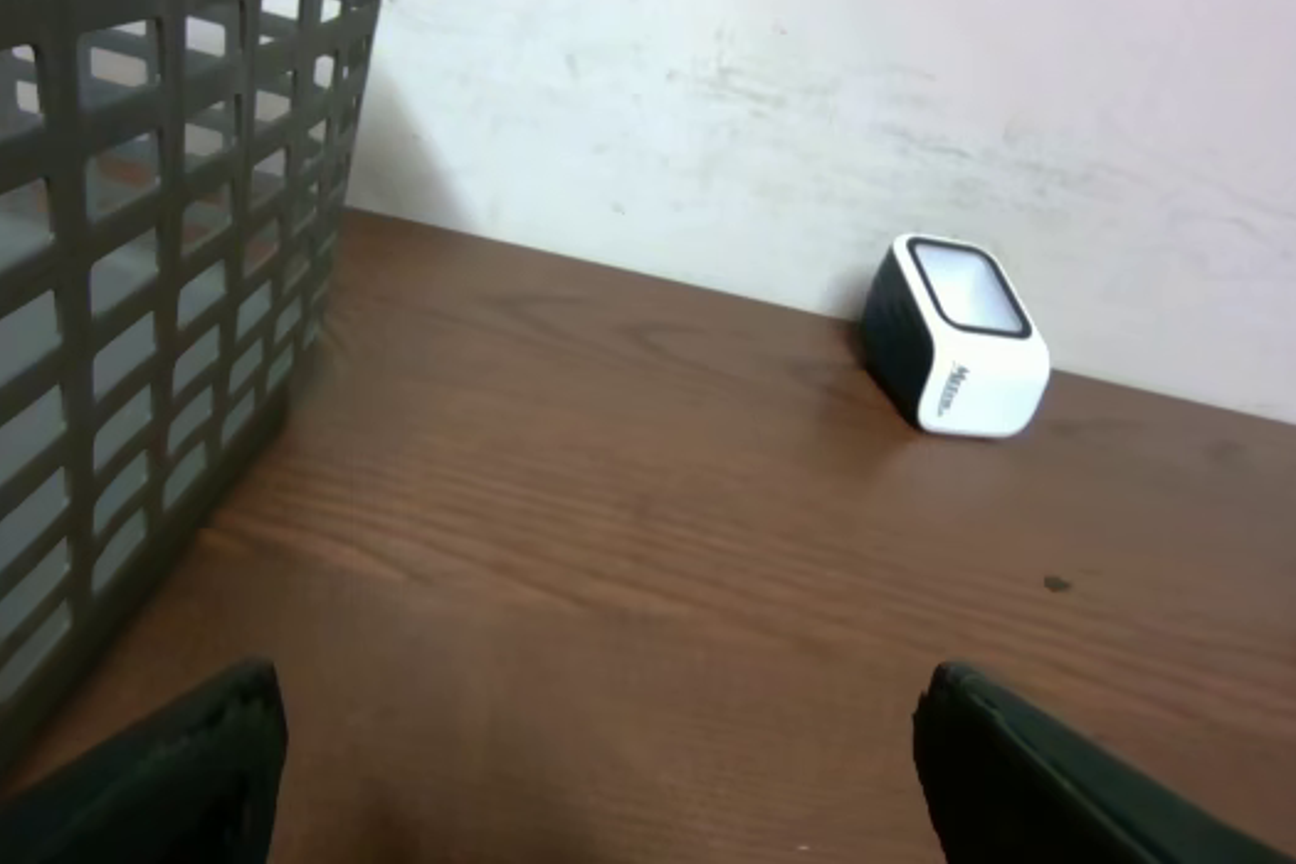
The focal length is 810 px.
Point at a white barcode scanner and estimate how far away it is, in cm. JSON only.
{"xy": [954, 346], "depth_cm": 47.9}
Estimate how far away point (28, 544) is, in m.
0.18
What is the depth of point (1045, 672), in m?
0.35
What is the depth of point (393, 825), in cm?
23.8
